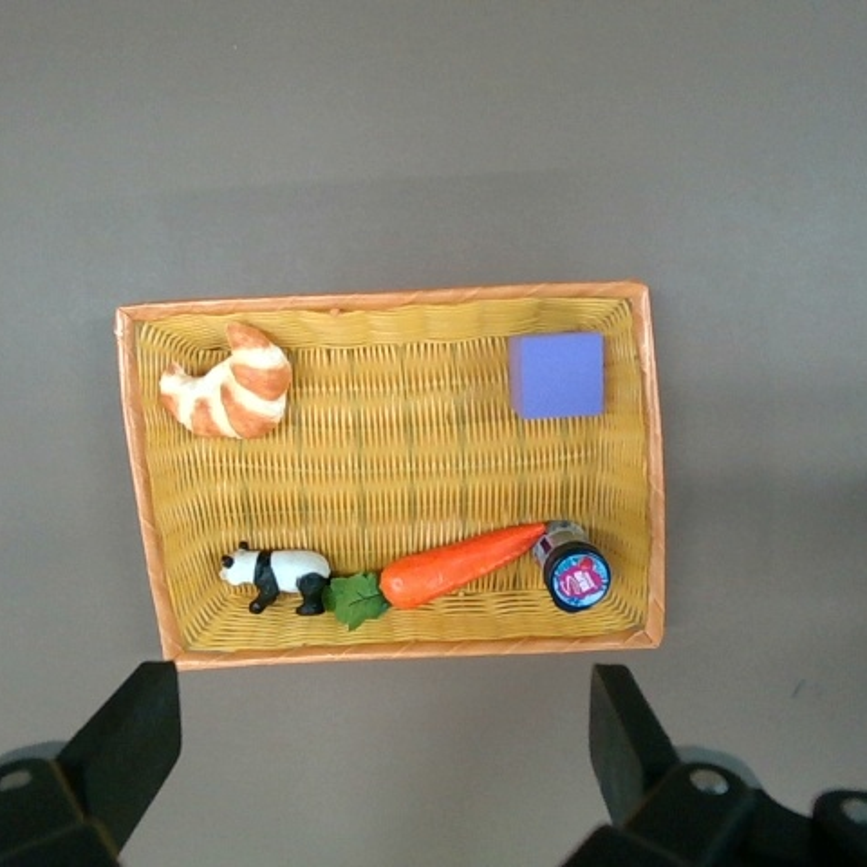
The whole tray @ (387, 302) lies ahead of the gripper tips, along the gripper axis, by 36 centimeters.
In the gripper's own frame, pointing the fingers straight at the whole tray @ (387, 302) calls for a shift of 2 centimeters to the left and 13 centimeters up.
